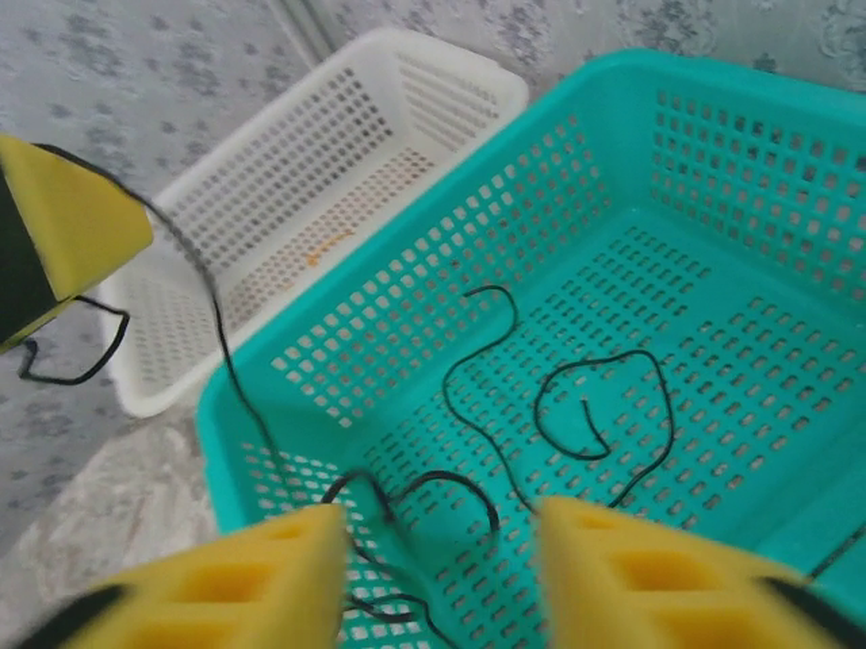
Measure the sideways offset of the teal basket @ (669,208) from the jaws.
=> Right: 6.3 in.
tcp to the teal basket @ (669,208) along the approach axis, how far
=> 11.4 in.
